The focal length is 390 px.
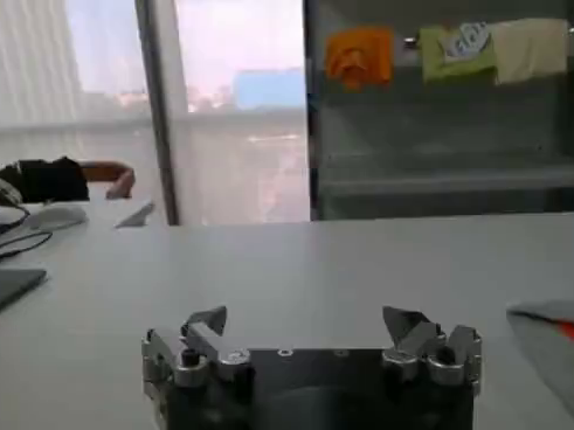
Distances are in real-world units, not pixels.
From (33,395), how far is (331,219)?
137.1cm

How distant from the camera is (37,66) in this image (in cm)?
180.9

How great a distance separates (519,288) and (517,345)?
10.8cm

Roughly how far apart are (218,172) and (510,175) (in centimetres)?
122.9

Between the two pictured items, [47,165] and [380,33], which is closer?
[380,33]

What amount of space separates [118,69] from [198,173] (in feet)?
1.954

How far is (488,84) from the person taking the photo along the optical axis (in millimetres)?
1431

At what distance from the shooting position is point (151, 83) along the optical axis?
1.752 m

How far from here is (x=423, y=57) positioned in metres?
1.068

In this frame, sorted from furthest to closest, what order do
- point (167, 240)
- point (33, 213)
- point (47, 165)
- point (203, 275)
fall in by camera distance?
1. point (47, 165)
2. point (33, 213)
3. point (167, 240)
4. point (203, 275)

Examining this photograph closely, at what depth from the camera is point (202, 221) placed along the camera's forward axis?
6.360 ft

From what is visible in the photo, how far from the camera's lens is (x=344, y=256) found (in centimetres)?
50.3

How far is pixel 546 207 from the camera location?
152.0 centimetres

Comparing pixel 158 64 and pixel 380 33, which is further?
pixel 158 64

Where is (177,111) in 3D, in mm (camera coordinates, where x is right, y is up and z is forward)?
(-514, 483, 1800)

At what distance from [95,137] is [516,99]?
72.74 inches

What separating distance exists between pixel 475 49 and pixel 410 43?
0.629ft

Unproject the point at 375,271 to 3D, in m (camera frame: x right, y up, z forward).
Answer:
(0.105, -0.067, 0.457)

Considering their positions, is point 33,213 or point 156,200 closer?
point 33,213

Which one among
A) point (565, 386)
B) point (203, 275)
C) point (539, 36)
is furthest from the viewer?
point (539, 36)

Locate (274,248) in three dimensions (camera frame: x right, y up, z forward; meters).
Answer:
(-0.018, -0.047, 0.543)

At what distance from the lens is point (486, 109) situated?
57.34 inches

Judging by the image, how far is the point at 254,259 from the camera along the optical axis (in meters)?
0.511
